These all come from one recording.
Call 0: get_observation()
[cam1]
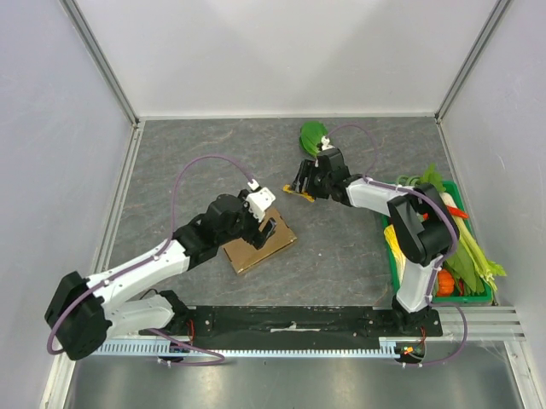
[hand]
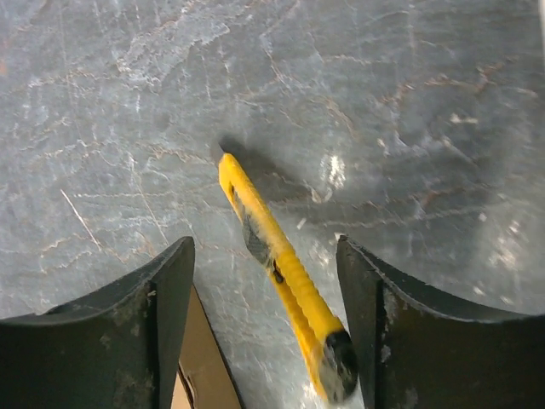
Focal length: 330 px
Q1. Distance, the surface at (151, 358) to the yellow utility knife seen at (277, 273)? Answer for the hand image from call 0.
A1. I'd say 0.069 meters.

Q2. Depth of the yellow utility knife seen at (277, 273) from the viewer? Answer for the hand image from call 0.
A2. It's 0.147 meters away.

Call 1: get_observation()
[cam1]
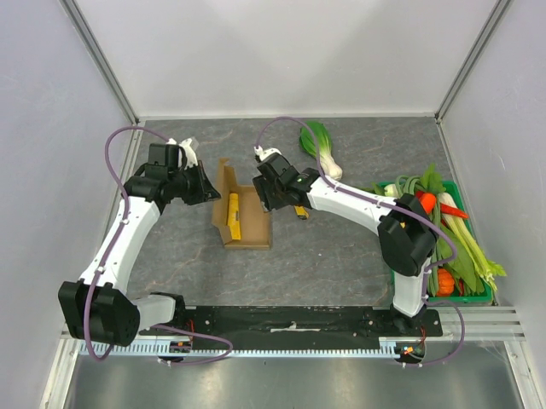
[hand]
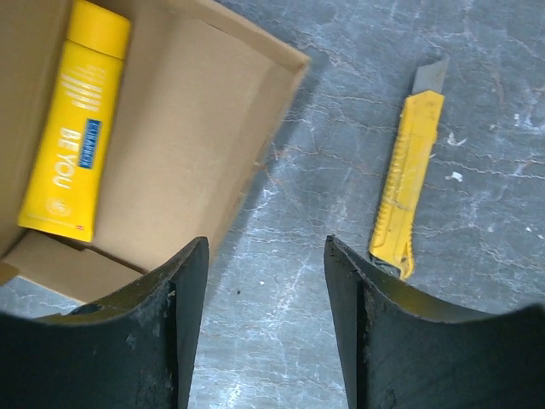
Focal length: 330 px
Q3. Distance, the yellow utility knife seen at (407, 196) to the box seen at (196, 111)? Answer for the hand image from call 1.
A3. 0.151 meters or so.

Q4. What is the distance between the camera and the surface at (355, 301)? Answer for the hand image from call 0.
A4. That's 0.119 meters.

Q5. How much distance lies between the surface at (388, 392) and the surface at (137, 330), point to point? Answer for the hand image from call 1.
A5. Looks like 0.059 meters.

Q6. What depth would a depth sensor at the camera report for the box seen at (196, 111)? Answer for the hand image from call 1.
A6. Around 0.224 meters.

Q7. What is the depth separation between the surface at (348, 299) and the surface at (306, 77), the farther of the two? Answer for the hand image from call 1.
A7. Roughly 0.102 meters farther from the camera.

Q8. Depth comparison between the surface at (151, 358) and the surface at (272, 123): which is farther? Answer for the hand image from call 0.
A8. Probably the surface at (272, 123).

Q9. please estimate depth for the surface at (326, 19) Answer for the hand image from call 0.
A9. That's 0.157 meters.

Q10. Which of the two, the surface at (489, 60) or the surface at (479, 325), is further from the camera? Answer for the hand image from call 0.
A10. The farther one is the surface at (489, 60).

